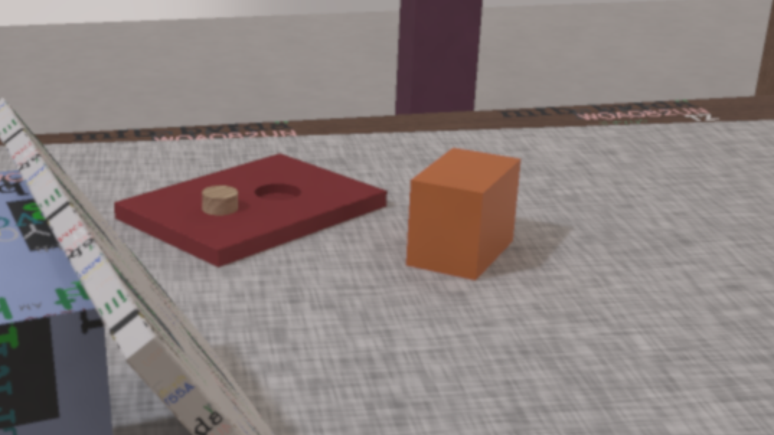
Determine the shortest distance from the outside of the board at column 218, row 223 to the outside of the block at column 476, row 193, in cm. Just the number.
4
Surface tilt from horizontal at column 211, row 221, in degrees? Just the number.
2
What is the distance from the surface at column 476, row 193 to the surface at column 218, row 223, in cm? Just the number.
12
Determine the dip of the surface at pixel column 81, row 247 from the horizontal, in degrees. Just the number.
33
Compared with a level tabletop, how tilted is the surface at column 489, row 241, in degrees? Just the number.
90
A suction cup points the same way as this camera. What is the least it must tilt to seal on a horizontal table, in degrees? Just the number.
68
